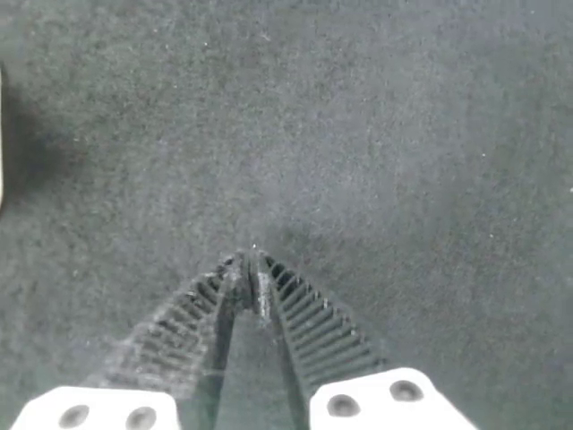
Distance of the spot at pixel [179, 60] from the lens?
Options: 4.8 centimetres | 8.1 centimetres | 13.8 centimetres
13.8 centimetres
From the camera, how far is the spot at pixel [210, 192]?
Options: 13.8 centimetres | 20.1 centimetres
13.8 centimetres
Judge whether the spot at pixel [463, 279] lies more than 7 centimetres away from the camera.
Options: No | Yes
Yes
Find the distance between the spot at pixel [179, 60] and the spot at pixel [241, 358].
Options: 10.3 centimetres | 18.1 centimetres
10.3 centimetres
